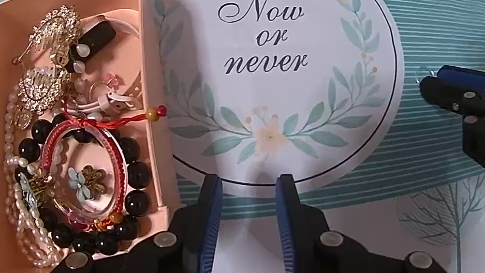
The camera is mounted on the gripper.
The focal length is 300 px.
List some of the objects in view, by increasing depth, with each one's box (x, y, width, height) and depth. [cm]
black bead bracelet: [14, 113, 137, 143], 13.6 cm
pearl necklace: [3, 84, 63, 184], 13.9 cm

